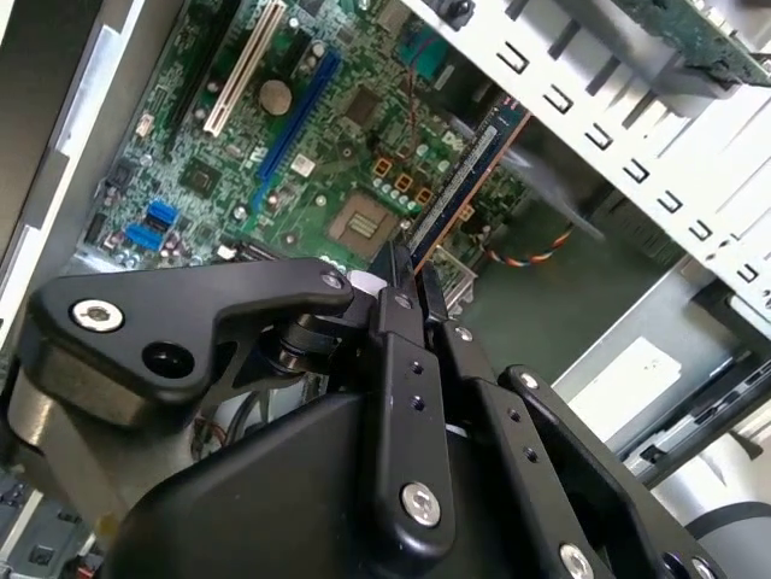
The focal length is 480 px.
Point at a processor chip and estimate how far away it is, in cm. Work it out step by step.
Location: (363, 226)
Endpoints: (348, 247), (378, 202)
Size in the image = sqrt((378 - 348)^2 + (247 - 202)^2) = 54 px
Real size: about 4.1 cm
Distance from the camera = focal length * real size / size in the image = 480 * 4.1 / 54 = 36.4 cm
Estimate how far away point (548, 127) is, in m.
0.168
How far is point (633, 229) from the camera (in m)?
0.252
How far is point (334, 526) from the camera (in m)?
0.062
